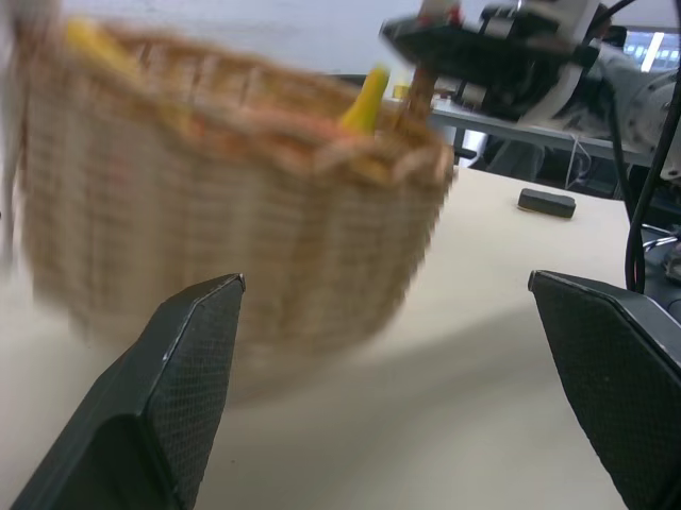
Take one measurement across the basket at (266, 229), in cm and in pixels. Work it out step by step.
Real size ≈ 17.2 cm
Endpoints: (23, 139), (408, 282)
Size in the image = √((408 − 23)² + (282 − 139)²) = 411 px
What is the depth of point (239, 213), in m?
0.141
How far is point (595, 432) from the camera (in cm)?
7.6
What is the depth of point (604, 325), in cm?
7.3
